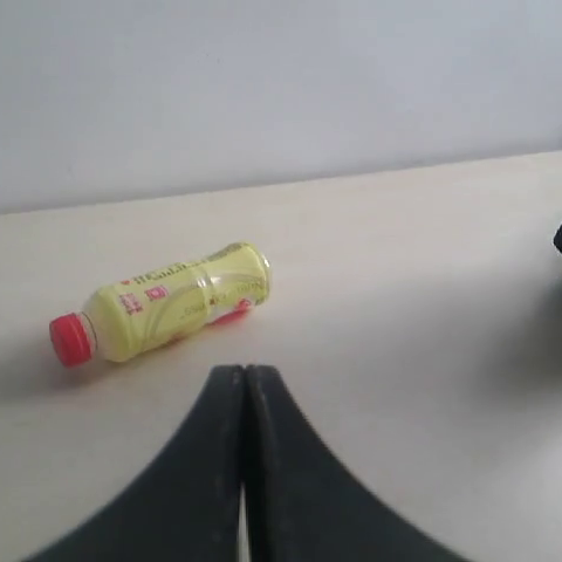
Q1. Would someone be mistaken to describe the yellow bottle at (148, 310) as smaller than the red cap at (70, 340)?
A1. yes

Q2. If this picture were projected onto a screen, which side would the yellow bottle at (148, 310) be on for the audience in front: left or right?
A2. left

